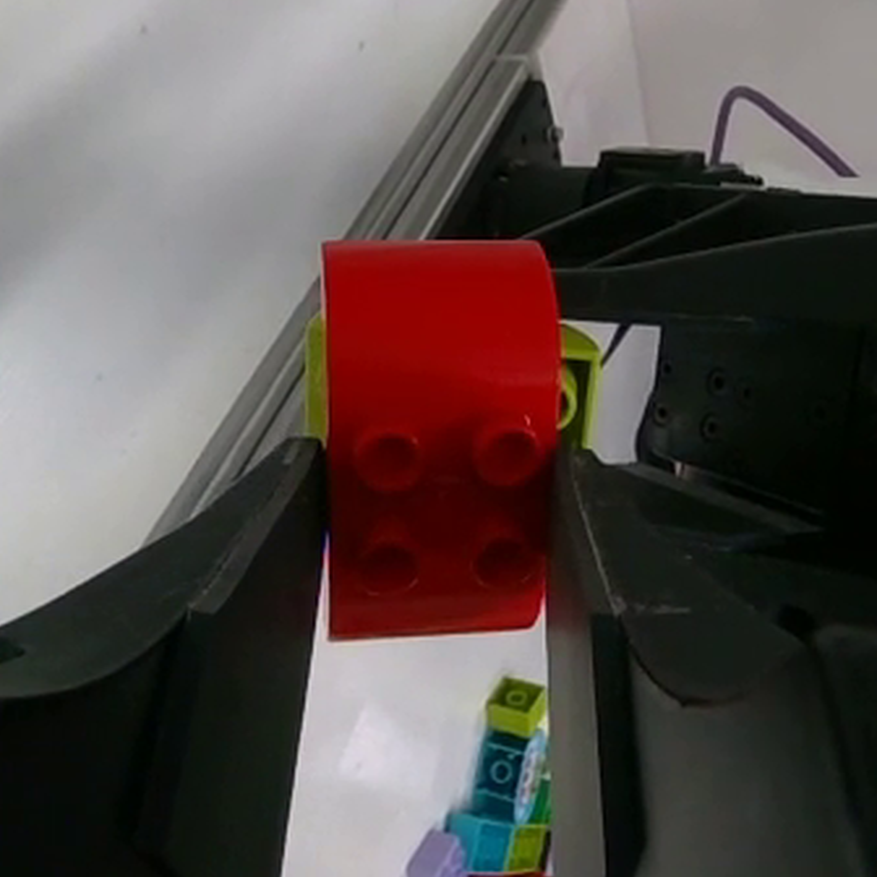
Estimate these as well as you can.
1. What's the minimum gripper opening that fits around the red rounded brick? Give it in cm. Just the number.
3.2
2. What would the red rounded brick measure tip to tip? Give it in cm. Just the number.
5.6
3. depth from camera for the red rounded brick
Give it in cm. Just the number.
13.9
